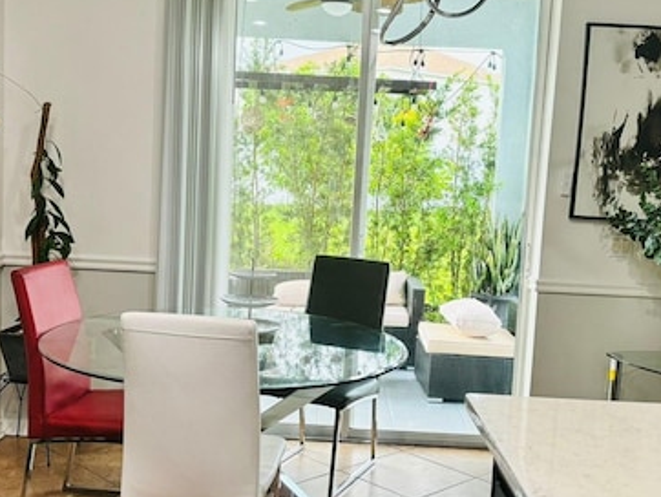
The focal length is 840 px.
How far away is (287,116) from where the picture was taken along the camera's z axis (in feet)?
13.5

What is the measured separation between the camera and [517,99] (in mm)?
4165

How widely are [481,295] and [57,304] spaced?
6.87 ft

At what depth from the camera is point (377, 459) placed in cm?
402

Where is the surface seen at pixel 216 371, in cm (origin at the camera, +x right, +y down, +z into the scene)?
(-31, 34, 229)

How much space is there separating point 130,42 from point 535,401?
2.82 m

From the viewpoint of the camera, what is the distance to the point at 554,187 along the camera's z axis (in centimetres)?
403

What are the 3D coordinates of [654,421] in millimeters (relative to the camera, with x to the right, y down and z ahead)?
(696, 371, 1797)

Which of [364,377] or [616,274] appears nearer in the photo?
[364,377]

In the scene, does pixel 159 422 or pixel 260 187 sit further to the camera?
pixel 260 187

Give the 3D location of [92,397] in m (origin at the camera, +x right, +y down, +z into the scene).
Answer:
(-0.87, 0.55, 3.09)

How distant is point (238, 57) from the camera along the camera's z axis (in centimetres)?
410

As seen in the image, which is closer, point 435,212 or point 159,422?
point 159,422

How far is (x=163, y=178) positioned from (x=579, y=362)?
7.29 ft

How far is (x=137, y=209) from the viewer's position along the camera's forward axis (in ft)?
13.4

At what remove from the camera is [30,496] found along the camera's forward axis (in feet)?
11.2

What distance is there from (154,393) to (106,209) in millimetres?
1921

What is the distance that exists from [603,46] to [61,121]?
2584 mm

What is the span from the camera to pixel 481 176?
421 cm

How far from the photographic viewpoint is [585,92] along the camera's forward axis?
397 centimetres

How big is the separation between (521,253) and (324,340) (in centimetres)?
149
